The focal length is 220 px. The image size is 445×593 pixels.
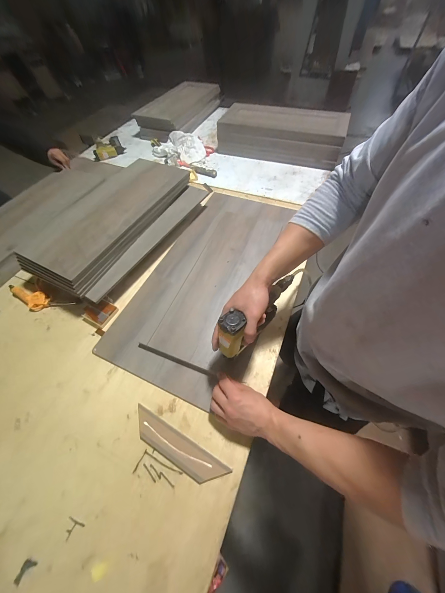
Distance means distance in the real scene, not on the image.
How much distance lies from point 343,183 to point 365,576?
4.557 feet

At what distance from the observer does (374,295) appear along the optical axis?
0.867 ft

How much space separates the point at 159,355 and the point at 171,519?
291mm

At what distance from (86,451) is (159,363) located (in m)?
0.212

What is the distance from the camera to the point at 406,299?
0.744ft

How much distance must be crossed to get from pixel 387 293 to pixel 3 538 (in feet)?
2.353

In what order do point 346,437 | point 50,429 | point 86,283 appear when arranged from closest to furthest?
1. point 346,437
2. point 50,429
3. point 86,283

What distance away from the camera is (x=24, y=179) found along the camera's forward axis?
1.178 meters

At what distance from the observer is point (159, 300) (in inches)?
23.90

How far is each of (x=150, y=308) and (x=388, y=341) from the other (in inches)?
20.19

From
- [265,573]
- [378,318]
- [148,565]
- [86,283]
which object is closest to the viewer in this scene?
[378,318]

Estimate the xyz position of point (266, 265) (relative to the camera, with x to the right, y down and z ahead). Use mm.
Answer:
(79, -55, 386)

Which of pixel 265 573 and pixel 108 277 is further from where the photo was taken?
pixel 265 573

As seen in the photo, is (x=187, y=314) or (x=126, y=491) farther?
(x=187, y=314)

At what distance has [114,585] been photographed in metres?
0.339

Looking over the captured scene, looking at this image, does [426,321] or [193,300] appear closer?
[426,321]

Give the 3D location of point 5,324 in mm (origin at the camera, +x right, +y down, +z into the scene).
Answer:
(-612, 80, 608)

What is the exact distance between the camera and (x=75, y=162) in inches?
43.34

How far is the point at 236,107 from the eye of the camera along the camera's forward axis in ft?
3.662

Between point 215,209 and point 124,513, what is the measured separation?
2.845 ft

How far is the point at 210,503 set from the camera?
1.250 feet

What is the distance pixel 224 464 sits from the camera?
411mm

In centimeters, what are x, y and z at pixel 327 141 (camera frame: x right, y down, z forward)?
(43.1, -63.7, 88.7)
